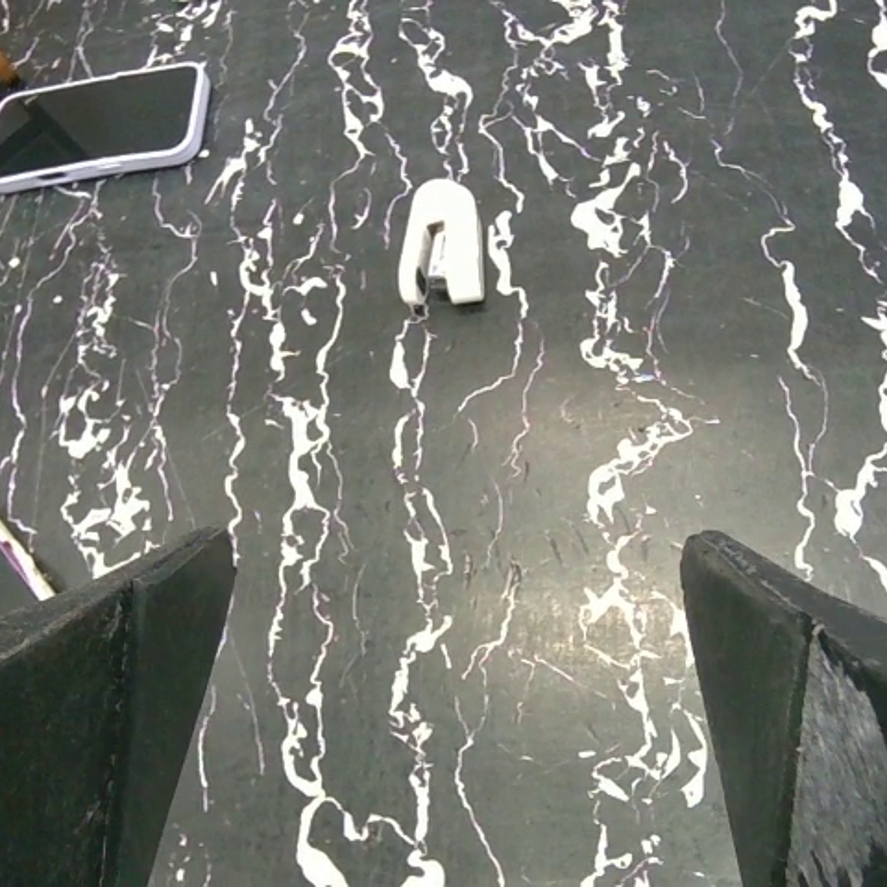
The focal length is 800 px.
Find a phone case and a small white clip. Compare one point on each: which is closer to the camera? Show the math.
Phone case: at (98, 167), depth ≈ 49.9 cm
Small white clip: at (442, 254), depth ≈ 40.8 cm
Comparison: 40.8 < 49.9
Closer: small white clip
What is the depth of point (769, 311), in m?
0.388
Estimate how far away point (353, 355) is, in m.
0.423
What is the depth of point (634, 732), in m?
0.334
